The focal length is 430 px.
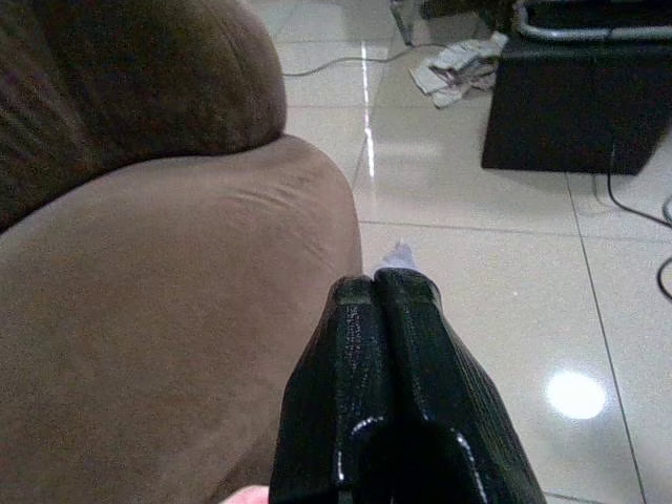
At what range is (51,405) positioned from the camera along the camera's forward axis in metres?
0.399

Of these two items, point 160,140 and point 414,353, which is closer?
point 414,353

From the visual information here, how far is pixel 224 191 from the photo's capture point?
1.985 ft

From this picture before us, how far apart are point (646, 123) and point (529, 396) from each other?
0.718m

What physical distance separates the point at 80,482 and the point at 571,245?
1.001 m

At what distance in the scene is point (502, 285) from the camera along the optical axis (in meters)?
0.928

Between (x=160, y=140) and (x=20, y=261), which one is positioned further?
(x=160, y=140)

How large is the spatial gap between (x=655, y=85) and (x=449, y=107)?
585 millimetres

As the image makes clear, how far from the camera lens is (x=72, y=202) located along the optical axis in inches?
25.63

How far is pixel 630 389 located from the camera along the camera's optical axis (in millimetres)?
760

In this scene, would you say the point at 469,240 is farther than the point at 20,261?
Yes

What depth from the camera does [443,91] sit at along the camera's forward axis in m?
1.456

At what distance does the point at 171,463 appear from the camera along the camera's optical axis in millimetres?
379

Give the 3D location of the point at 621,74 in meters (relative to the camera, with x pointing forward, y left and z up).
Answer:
(0.929, -0.618, 0.389)

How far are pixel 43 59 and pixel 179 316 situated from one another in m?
0.448

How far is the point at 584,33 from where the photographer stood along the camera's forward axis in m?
0.922

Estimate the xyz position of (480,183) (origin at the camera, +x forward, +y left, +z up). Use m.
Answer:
(1.151, -0.382, 0.185)
